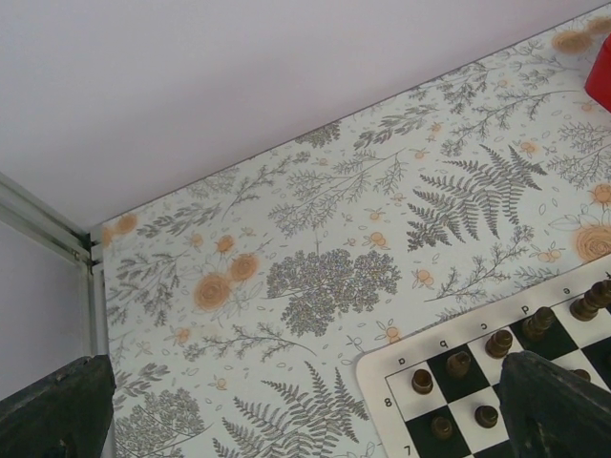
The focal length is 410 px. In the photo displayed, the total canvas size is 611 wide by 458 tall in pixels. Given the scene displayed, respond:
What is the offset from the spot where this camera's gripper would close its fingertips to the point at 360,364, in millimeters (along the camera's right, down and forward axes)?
(47, 82, 262)

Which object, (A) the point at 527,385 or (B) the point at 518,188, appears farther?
(B) the point at 518,188

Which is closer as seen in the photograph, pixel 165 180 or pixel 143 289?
pixel 143 289

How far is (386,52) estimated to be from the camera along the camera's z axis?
18.27 inches

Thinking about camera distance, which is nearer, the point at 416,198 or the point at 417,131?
the point at 416,198

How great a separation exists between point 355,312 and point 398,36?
0.301 metres

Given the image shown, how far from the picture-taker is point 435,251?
0.392 m

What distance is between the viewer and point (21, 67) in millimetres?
354

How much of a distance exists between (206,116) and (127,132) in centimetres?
8.6

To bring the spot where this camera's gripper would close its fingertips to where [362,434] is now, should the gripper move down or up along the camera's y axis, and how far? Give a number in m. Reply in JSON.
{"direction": "down", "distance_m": 0.131}

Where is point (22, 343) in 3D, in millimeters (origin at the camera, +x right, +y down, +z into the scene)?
(-277, 112, 395)

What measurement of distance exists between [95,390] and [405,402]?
297 millimetres

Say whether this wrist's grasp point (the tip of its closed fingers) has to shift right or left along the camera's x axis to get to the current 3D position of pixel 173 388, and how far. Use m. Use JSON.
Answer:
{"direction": "left", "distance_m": 0.124}

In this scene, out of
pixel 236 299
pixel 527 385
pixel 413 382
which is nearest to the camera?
pixel 527 385

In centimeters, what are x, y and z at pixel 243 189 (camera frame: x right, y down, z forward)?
(-7.2, -4.6, 48.4)

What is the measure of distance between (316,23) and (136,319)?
14.01 inches

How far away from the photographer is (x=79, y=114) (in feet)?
1.329

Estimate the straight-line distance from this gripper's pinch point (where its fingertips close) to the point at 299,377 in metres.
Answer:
0.286

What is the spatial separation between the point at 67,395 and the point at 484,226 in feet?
1.260

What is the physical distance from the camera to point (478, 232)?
0.392 meters

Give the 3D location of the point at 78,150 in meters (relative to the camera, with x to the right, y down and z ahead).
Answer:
(-0.244, -0.085, 0.437)

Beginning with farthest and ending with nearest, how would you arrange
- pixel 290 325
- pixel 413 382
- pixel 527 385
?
pixel 290 325 → pixel 413 382 → pixel 527 385

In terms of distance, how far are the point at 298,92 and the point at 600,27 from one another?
359 mm

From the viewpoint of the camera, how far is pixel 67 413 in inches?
3.03

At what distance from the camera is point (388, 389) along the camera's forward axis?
343mm

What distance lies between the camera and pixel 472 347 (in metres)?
0.344

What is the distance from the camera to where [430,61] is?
0.493m
